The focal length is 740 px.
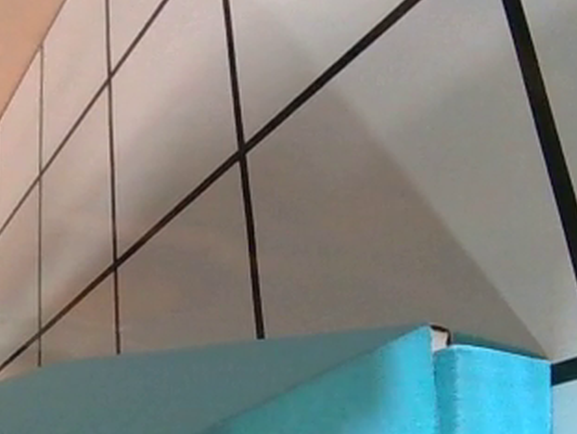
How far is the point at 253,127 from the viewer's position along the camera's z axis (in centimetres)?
24.6

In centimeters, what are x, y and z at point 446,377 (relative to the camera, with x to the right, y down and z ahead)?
(2.8, 2.9, 13.7)

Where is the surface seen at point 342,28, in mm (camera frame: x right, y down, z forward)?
(14, -52, 218)

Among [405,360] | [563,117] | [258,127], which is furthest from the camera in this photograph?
[258,127]

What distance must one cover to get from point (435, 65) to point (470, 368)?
8.0 cm

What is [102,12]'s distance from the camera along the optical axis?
1.267 ft

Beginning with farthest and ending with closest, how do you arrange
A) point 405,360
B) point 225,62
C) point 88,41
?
point 88,41
point 225,62
point 405,360

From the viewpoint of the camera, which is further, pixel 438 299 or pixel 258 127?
pixel 258 127

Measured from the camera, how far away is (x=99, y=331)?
1.043 ft

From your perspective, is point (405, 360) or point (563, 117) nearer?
point (405, 360)

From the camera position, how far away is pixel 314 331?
0.201 meters

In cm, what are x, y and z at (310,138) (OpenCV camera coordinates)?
(0.6, -2.2, 22.0)

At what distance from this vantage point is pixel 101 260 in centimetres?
33.0

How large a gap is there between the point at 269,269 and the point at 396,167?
54 millimetres

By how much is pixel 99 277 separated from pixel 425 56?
7.66 inches

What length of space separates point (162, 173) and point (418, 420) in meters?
0.186

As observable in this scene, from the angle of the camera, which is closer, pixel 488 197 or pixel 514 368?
pixel 514 368

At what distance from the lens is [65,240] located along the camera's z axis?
375 millimetres

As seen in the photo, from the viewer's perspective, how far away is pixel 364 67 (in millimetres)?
207

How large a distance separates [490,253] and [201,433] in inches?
3.27

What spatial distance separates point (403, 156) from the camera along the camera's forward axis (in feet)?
0.616

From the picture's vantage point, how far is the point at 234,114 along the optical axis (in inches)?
10.13

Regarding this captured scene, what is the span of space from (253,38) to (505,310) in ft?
0.460
